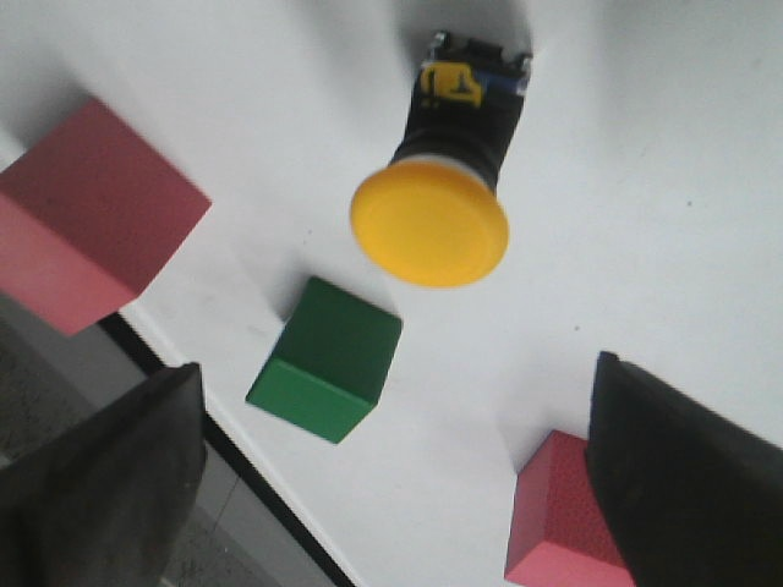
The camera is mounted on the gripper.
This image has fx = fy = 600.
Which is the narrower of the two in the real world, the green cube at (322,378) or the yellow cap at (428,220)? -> the yellow cap
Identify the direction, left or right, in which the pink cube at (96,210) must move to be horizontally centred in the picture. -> right
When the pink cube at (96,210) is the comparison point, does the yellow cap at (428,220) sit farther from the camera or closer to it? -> closer
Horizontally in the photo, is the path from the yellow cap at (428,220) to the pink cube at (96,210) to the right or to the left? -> left
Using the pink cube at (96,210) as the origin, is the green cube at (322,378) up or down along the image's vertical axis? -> down
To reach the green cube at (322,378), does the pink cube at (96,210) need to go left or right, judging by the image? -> right
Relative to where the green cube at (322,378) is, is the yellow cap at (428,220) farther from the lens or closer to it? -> closer
